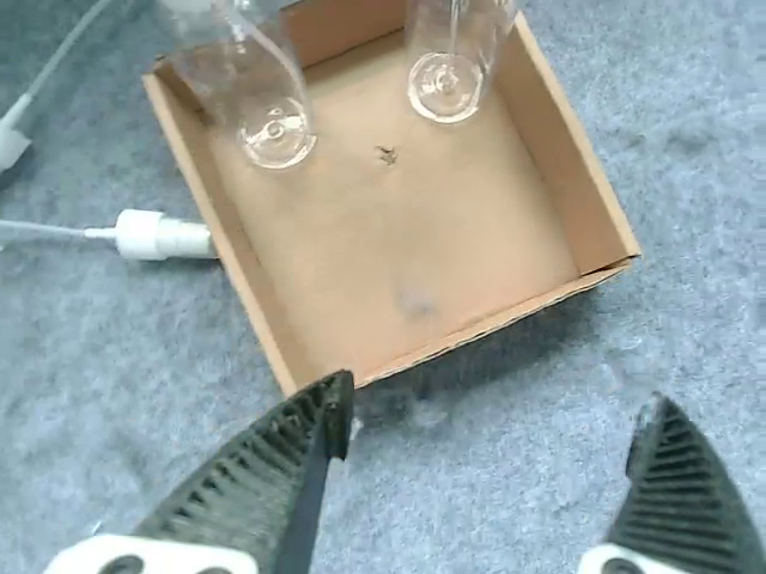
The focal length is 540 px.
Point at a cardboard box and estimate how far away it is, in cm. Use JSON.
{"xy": [368, 266], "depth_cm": 25.8}
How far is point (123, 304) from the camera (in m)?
0.26
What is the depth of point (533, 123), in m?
0.25
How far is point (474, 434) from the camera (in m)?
0.25
